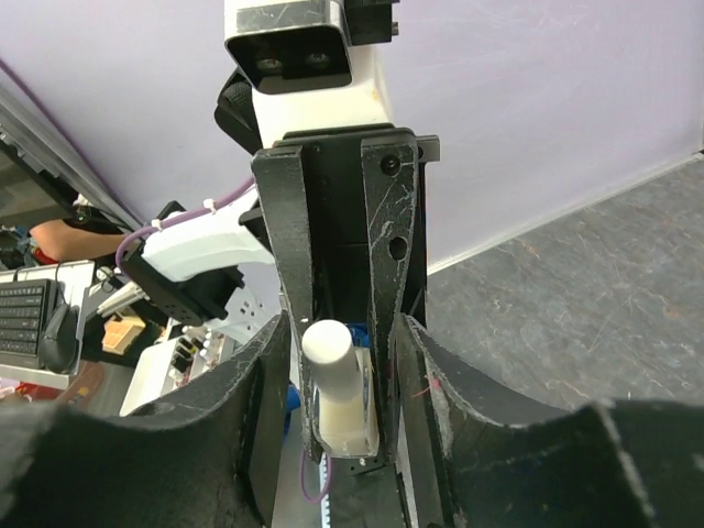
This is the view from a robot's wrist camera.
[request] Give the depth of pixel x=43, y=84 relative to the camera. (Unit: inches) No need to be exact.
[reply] It's about 25 inches away.
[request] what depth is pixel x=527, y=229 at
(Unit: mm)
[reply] Depth: 831 millimetres.
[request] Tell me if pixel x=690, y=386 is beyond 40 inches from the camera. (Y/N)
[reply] N.
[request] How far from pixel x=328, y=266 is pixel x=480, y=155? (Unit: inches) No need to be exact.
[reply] Approximately 26 inches.
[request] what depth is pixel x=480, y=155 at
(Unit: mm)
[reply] It's about 786 millimetres away.
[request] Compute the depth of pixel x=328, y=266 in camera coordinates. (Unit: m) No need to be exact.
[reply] I'd say 0.21 metres.
